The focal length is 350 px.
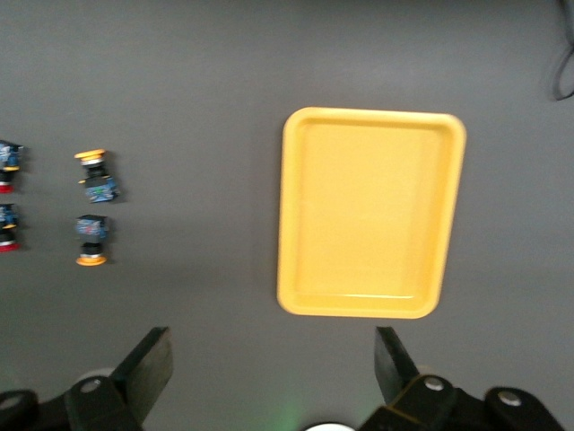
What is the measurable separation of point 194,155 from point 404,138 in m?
0.326

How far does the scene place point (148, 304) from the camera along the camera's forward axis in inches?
24.14

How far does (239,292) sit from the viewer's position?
0.605m

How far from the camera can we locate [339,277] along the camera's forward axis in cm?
59.2

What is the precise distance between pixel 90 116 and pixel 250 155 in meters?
0.254

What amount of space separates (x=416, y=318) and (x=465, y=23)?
457 mm

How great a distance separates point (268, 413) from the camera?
0.672 m

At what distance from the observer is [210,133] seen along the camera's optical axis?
534 millimetres

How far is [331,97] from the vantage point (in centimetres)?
51.7

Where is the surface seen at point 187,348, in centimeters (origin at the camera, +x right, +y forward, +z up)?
(-18.7, 63.6, -24.3)

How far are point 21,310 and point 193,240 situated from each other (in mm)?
350

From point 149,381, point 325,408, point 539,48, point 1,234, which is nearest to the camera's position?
point 149,381

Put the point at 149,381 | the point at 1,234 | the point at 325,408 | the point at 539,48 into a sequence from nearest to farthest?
the point at 149,381, the point at 539,48, the point at 1,234, the point at 325,408

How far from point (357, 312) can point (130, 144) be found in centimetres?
45.9

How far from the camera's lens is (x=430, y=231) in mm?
562

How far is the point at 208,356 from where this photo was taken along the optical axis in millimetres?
640

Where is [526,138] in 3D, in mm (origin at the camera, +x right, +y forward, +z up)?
(365, 529, 120)

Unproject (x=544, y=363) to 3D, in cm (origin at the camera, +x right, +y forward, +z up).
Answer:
(47.2, 63.6, -27.0)

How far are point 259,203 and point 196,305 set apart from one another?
8.62 inches

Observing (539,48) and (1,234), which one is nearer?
(539,48)

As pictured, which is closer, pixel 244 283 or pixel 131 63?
pixel 131 63

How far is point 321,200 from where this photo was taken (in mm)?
556

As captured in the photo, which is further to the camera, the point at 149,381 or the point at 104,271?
the point at 104,271
